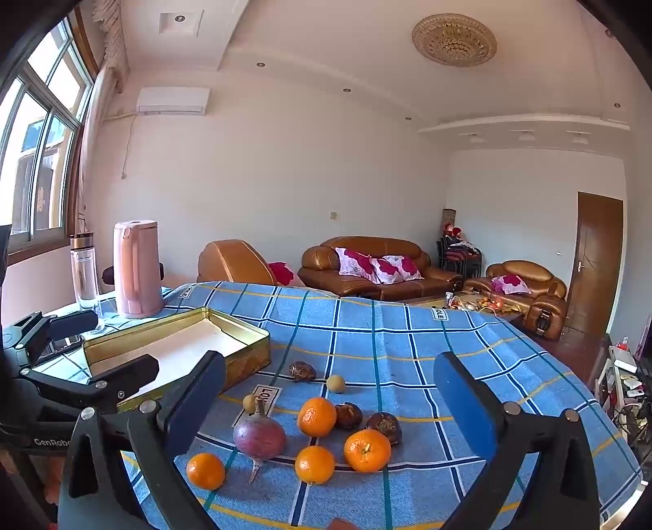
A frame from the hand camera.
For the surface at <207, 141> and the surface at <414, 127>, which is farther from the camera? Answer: The surface at <414, 127>.
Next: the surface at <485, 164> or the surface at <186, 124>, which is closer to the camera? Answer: The surface at <186, 124>.
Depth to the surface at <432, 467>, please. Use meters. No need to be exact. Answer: 0.2m.
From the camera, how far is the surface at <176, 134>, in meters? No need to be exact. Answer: 1.9m.
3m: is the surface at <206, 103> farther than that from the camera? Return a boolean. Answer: False
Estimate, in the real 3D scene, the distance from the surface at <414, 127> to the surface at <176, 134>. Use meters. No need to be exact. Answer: 3.5m.
